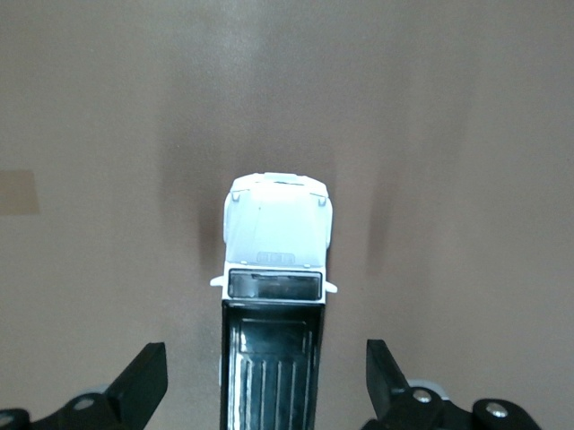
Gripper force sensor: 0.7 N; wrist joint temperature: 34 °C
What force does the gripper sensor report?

The gripper force sensor reports 0.7 N.

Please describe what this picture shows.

The picture shows a toy vehicle, seen from above, on a plain brownish surface between two gripper fingers at the lower edge.

How far does the white jeep toy at [273, 296] sit from the gripper fingertips (cm)? Write numbers in words.

Four centimetres.

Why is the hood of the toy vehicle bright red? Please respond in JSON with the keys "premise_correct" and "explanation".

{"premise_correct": false, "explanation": "The hood of the toy vehicle is white, not bright red."}

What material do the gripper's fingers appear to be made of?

They appear to be made of plastic.

